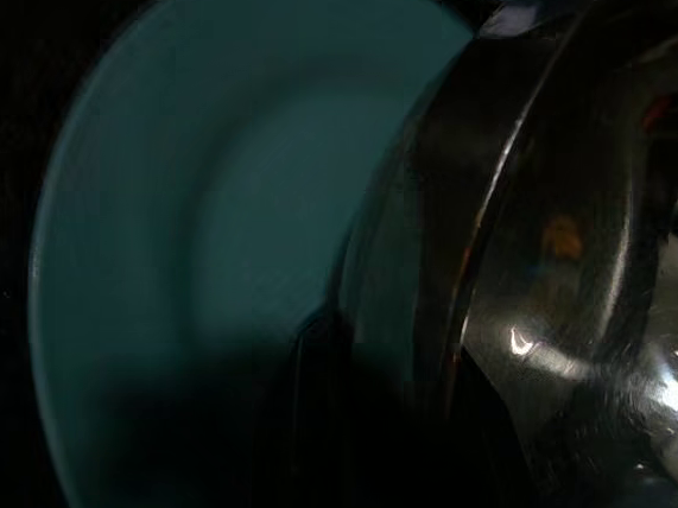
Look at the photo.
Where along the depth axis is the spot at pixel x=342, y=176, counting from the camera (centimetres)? Its depth is about 14 cm.
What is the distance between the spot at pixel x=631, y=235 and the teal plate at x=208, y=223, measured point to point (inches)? Somewhere around 5 in.
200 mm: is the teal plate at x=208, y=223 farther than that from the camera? no
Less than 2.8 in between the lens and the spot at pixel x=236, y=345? no
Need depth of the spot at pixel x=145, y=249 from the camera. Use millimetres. Roughly 102 mm.
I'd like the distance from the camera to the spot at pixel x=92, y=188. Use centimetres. About 9 cm.
